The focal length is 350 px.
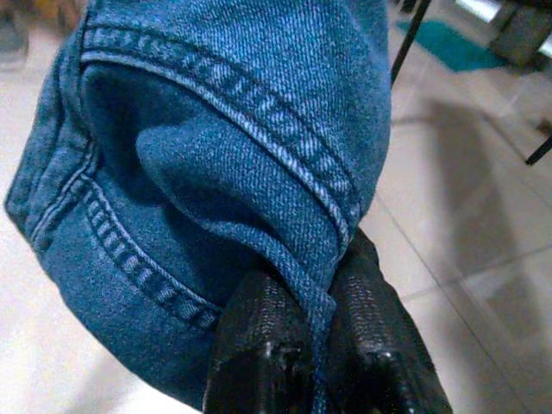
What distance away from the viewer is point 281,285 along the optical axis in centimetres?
6.7

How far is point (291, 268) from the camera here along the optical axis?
0.217ft

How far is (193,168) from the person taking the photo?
7.6cm

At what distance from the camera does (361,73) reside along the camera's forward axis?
8.4 centimetres

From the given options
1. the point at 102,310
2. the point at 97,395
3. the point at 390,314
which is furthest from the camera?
the point at 97,395

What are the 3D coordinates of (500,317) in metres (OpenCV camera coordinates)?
(0.551, 0.287, 0.855)

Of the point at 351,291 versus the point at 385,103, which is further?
the point at 385,103

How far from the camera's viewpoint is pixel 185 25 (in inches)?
3.11

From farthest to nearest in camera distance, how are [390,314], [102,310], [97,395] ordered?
1. [97,395]
2. [102,310]
3. [390,314]

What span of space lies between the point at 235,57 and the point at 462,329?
0.950 m

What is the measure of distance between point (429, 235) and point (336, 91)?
39.22 inches

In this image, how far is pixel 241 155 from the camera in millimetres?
73

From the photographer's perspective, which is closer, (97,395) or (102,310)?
(102,310)

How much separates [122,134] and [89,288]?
2.00 inches

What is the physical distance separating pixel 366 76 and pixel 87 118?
7.9 cm

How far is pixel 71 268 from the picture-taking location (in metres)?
0.116

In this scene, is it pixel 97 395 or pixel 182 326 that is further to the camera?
pixel 97 395

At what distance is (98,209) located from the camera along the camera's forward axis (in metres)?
0.113

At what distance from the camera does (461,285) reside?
2.945 feet

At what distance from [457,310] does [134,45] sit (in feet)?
3.151

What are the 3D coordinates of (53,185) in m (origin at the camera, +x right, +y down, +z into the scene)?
(-0.077, -0.006, 0.120)

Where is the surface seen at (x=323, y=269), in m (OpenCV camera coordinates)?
(0.009, 0.014, 0.069)
